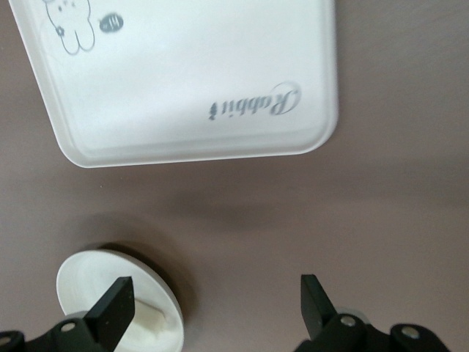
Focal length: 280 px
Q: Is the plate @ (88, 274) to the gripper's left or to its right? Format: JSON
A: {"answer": "left"}
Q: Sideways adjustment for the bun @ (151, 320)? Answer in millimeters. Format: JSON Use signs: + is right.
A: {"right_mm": -102}
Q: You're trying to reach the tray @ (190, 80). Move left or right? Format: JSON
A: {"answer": "left"}
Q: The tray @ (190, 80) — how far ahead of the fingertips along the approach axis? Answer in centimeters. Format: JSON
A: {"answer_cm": 12}
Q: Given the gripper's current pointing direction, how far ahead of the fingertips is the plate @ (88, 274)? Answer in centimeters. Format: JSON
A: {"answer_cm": 22}
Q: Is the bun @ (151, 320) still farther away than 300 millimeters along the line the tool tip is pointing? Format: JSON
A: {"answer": false}
